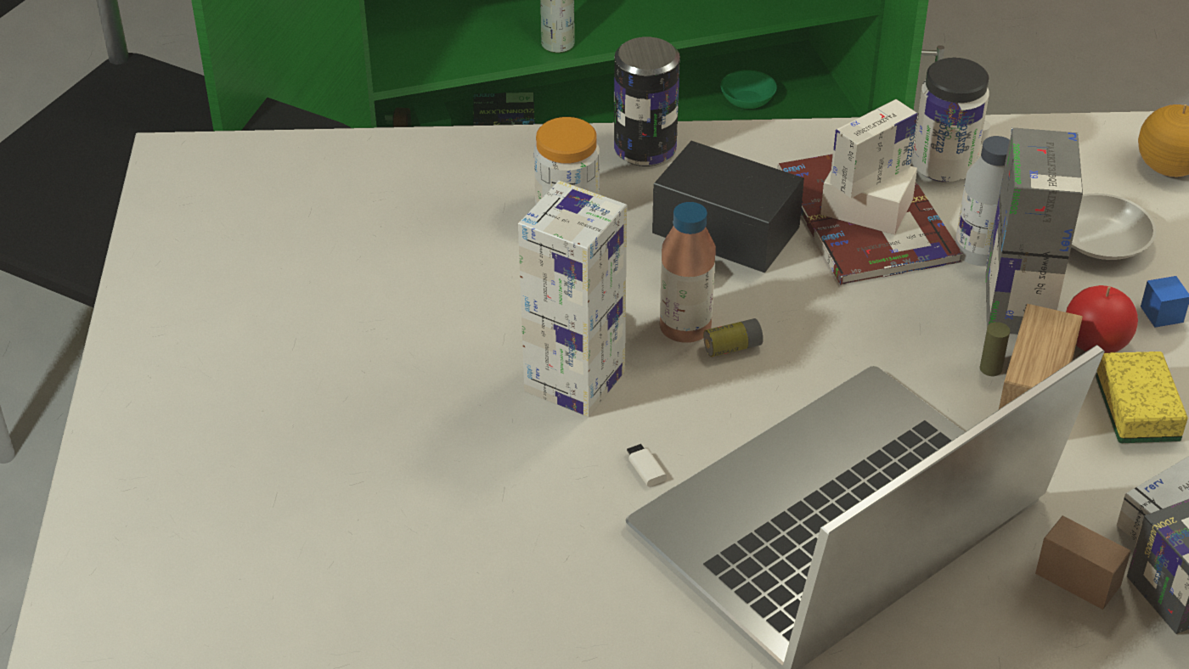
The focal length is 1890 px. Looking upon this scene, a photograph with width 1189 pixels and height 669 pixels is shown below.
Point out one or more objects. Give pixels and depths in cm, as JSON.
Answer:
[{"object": "bowl", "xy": [1112, 227], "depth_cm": 188.9}, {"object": "cylinder", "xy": [994, 349], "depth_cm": 171.5}]

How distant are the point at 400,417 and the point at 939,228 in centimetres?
57.6

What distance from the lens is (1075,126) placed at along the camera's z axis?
202.0 centimetres

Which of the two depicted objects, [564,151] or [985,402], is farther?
[564,151]

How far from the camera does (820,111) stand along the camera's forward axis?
3311 mm

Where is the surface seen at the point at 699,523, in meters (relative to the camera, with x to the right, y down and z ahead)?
(0.088, 0.159, 1.591)

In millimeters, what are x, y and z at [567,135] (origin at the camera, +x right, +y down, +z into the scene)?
(-26, -195, 1850)

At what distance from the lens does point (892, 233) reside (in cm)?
186.9

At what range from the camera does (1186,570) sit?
1478 millimetres

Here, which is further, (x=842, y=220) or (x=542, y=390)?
(x=842, y=220)

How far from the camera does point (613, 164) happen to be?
197.3 centimetres

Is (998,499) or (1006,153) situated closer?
(998,499)

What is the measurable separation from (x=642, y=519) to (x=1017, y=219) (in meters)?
0.436

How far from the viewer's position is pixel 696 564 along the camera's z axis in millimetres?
1557

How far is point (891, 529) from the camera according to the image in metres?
1.422

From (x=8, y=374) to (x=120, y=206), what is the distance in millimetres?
1026

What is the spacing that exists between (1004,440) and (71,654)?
29.76 inches

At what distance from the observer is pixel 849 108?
331.8 centimetres
